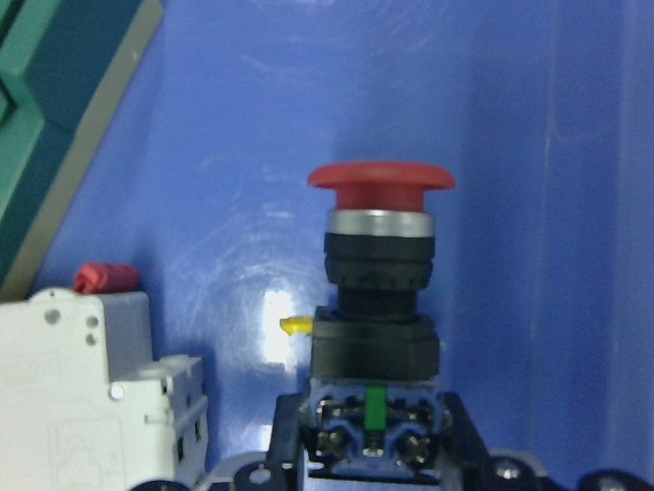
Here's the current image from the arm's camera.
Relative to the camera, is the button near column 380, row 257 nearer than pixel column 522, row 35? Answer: yes
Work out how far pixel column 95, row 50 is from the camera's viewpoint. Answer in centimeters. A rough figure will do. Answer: 16cm
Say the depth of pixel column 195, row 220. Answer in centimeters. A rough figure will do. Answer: 18cm
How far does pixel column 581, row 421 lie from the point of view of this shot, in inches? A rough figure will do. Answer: 6in
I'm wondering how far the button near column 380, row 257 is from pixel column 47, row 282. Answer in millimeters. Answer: 118mm
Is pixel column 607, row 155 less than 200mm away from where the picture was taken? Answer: yes
